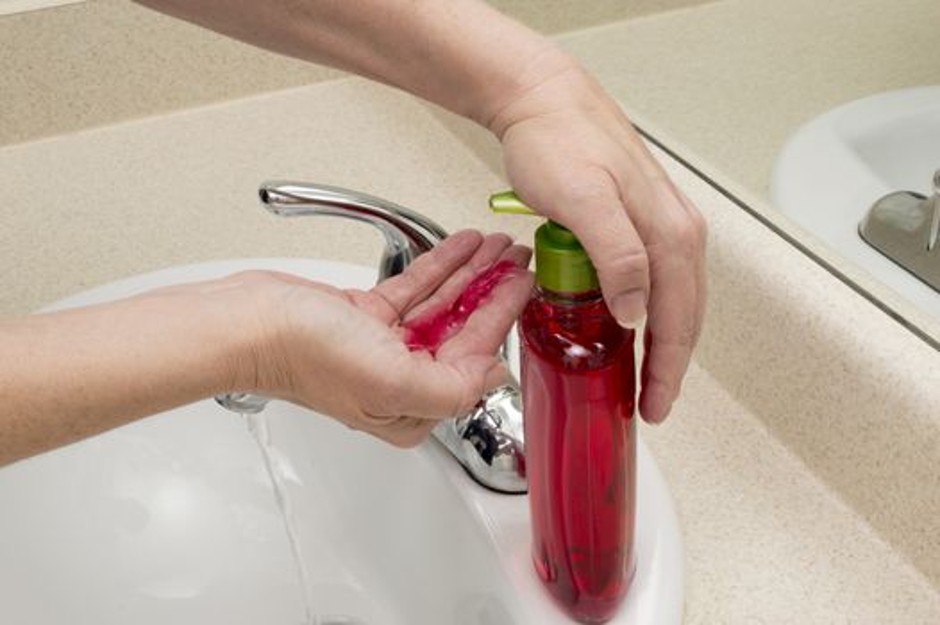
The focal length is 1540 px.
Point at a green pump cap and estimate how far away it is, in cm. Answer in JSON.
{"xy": [553, 250], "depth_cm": 70.4}
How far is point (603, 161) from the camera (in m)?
0.748
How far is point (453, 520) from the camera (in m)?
0.891
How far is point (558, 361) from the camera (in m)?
0.730
